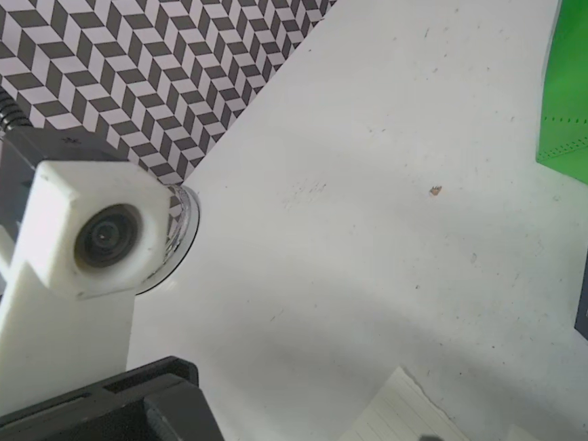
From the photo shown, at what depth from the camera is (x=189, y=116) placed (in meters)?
0.650

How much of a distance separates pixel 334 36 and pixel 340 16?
4.7 cm

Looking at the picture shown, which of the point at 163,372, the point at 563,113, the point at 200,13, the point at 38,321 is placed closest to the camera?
the point at 38,321

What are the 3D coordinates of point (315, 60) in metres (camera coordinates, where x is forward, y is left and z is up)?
(0.641, -0.029, 0.212)

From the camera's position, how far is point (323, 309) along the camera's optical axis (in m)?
0.401

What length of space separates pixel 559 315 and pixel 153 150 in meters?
0.507

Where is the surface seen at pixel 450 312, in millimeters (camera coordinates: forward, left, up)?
(356, -115, -63)

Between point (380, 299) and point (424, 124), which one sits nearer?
point (380, 299)

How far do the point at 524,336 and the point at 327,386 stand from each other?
5.62 inches

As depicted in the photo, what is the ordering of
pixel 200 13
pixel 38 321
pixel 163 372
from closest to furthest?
pixel 38 321
pixel 163 372
pixel 200 13

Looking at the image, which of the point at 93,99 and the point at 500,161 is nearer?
the point at 500,161

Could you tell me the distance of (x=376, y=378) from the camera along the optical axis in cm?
35.2

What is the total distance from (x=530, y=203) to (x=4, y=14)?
21.15 inches

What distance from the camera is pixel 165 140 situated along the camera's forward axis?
25.06 inches

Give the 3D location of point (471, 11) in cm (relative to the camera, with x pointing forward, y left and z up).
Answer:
(55.2, -20.7, 23.2)

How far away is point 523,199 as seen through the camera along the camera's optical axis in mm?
384

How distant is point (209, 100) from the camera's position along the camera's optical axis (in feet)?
2.180

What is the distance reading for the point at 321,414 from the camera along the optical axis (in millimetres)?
353

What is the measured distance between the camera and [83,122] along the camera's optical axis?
0.547 meters

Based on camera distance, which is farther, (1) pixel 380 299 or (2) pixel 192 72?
(2) pixel 192 72

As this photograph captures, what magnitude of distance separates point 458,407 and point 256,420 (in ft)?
0.504

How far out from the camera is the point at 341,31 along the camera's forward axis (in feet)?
2.151

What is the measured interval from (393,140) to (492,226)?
0.459 feet
